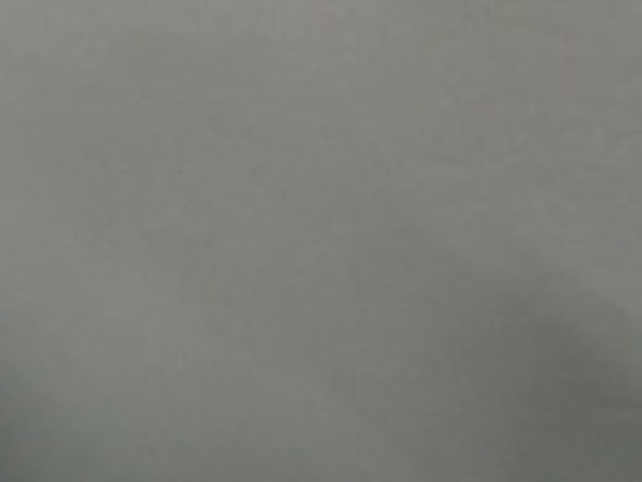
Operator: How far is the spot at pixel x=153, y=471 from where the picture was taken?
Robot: 5.8 in.
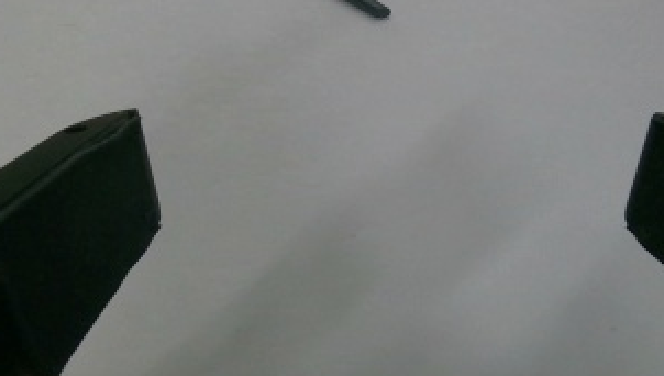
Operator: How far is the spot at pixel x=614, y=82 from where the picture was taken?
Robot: 6.8 in.
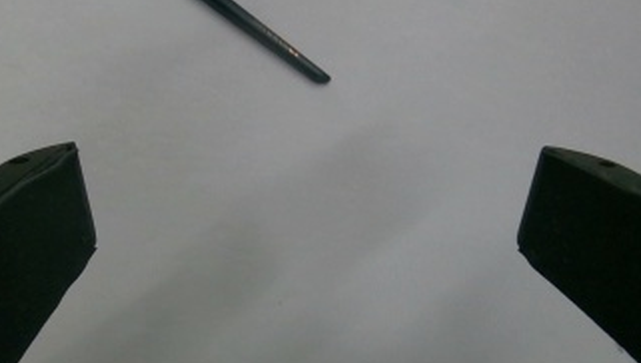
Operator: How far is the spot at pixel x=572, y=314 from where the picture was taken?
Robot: 6.3 in.
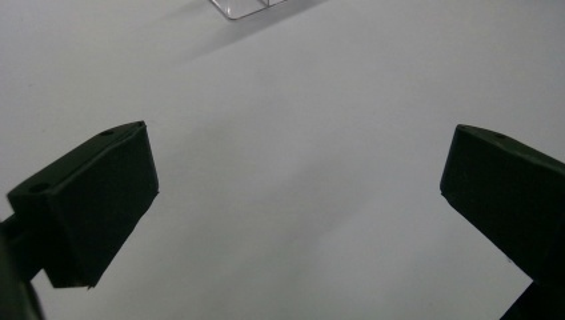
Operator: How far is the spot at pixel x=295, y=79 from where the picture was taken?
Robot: 9.6 in.
